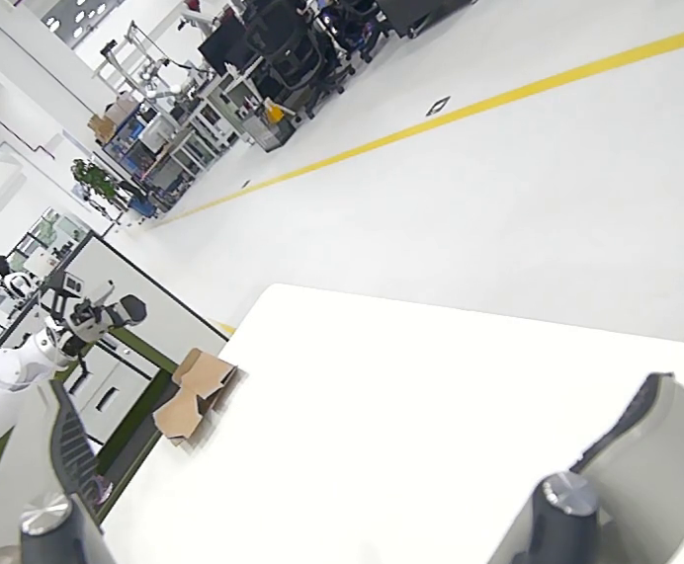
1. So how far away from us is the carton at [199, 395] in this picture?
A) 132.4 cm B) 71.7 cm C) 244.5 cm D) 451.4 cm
B) 71.7 cm
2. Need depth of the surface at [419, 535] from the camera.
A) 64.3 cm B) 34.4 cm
B) 34.4 cm
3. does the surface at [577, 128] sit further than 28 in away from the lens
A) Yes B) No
A) Yes
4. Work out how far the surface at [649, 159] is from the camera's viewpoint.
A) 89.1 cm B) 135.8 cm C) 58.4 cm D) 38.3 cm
B) 135.8 cm
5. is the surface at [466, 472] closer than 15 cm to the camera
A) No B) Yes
A) No
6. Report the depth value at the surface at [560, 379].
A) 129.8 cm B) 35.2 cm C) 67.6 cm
B) 35.2 cm
